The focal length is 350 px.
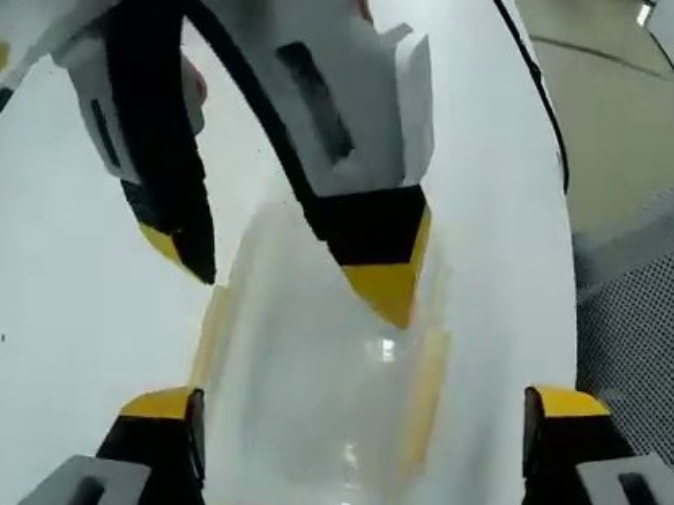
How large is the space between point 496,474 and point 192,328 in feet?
0.778

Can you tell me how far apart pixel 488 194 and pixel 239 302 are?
0.205m

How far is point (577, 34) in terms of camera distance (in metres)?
1.364

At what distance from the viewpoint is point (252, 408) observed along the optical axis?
215 millimetres

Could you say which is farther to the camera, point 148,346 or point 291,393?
point 148,346

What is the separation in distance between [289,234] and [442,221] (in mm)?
114

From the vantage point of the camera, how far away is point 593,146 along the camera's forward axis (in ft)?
3.621

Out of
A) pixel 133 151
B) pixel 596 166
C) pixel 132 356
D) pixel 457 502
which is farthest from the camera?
pixel 596 166

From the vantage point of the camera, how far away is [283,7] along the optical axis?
1.74 inches

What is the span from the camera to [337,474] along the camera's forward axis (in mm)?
191

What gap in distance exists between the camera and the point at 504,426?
185 mm

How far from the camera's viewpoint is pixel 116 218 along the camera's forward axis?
0.965 feet

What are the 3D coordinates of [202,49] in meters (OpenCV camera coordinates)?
(-0.190, -0.264, 0.378)

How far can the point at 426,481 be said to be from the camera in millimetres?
181

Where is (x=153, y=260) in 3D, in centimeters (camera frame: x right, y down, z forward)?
(-15.9, 0.9, 26.8)

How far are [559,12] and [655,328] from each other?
93.44 inches

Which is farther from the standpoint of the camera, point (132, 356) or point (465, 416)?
point (132, 356)
